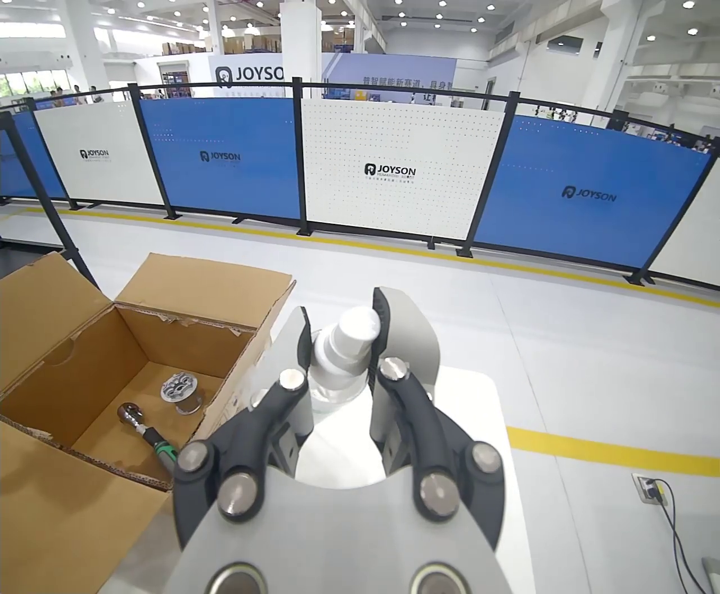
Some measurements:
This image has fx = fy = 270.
### Tell me the distance from the viewpoint to the spot at pixel 188,101. (Unit: centimetres) No need to be exact. Number only.
197

### What is the distance between the spot at pixel 338,460 and the spot at pixel 536,454, measured point to point? (Unit: centimetres) No need to be exact. Number only.
103

### Determine whether the spot at pixel 293,405 is located at a distance greater than 3.9 cm from the camera. (Y/N)
Y

### How much distance separates the camera from the spot at pixel 338,460? (Unit: centimetres) No need to be exact. Number only.
43

### Is it the spot at pixel 536,454 or the spot at pixel 158,111 that's farther from the camera?
spot at pixel 158,111

### Work out how far the spot at pixel 573,461 is from the camera's viewpoint. (Unit: centimetres) No need to be exact. Number only.
102

### how far away is the spot at pixel 494,388 from the camera in this shot
(Unit: centimetres) No need to be exact. Number only.
53

